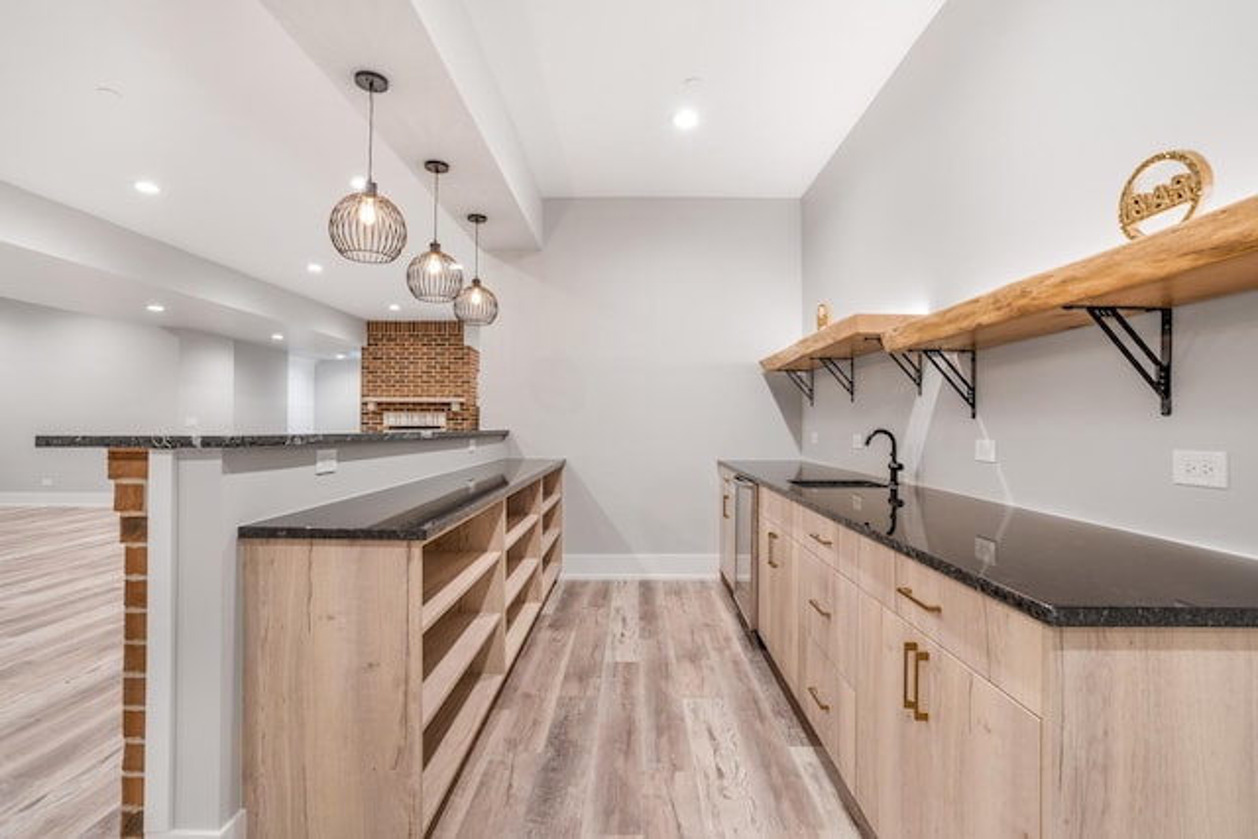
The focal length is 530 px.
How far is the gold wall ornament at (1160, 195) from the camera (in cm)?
126.1
